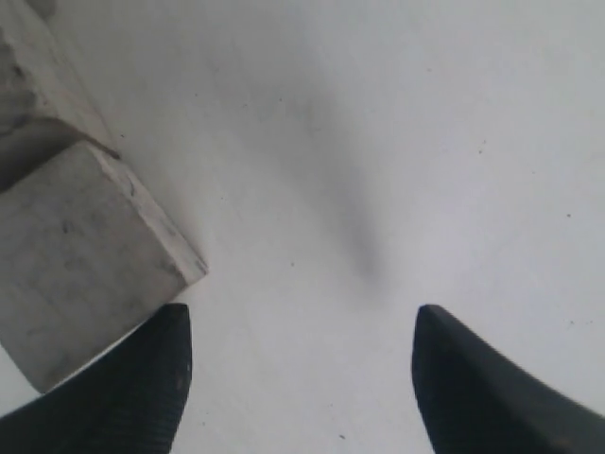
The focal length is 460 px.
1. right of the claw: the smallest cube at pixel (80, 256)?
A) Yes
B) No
B
